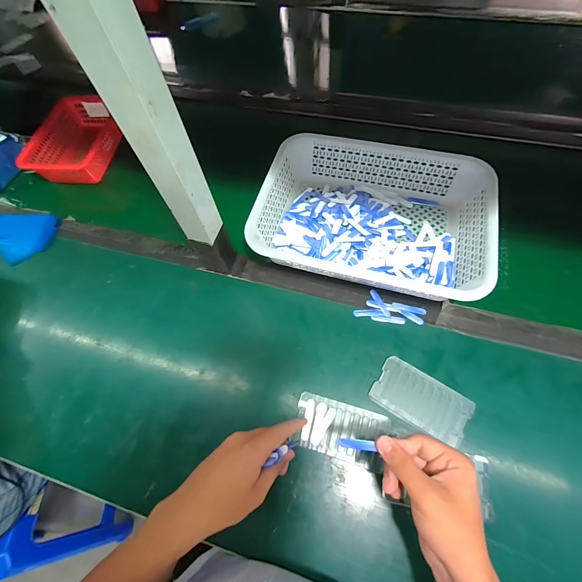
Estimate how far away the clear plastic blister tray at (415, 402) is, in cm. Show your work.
Edges: (373, 382), (463, 434)
True size ≈ 14.1 cm
Size in pixels = √((463 − 373)² + (434 − 382)²) = 104 px
Focal length ≈ 290 px
Distance from the camera = focal length × true size / size in pixels = 290 × 14.1 / 104 = 39.3 cm
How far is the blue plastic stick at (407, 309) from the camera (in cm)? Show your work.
Edges: (391, 304), (426, 312)
True size ≈ 5.5 cm
Size in pixels = √((426 − 391)² + (312 − 304)²) = 36 px
Distance from the camera = focal length × true size / size in pixels = 290 × 5.5 / 36 = 44.3 cm
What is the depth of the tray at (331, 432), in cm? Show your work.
Edges: (297, 407), (388, 435)
True size ≈ 12.6 cm
Size in pixels = √((388 − 297)² + (435 − 407)²) = 95 px
Distance from the camera = focal length × true size / size in pixels = 290 × 12.6 / 95 = 38.5 cm
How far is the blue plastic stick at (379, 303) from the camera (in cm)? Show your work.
Edges: (370, 290), (389, 317)
True size ≈ 5.2 cm
Size in pixels = √((389 − 370)² + (317 − 290)²) = 33 px
Distance from the camera = focal length × true size / size in pixels = 290 × 5.2 / 33 = 45.7 cm
